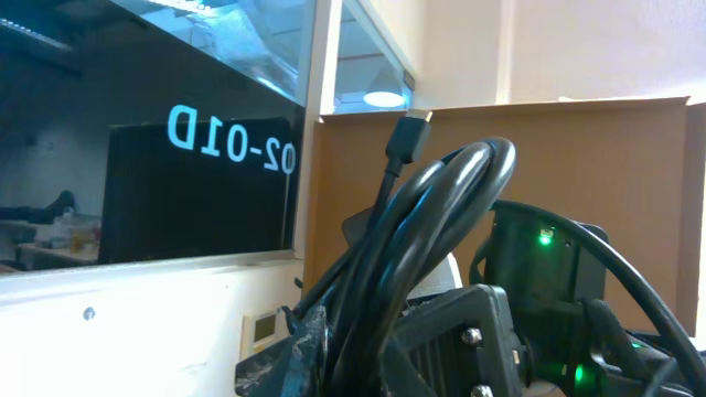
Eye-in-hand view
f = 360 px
> how far is the spot at (180, 272) from the spot at (83, 281) in real life
In centimetres, please.
roughly 17.4 centimetres
> how far is the spot at (592, 369) from the spot at (105, 156) in real life
In centimetres, please.
roughly 68.8 centimetres
> how far is the spot at (554, 54) from the spot at (412, 259) in real life
In centimetres, please.
roughly 220.8 centimetres
> What distance separates the spot at (412, 259) from the camera in centimetres?
roughly 8.1 centimetres
> When you look at this photo, can you tell me which of the two, the spot at (105, 156) or the spot at (448, 321), is positioned farther away from the camera that took it?
the spot at (105, 156)
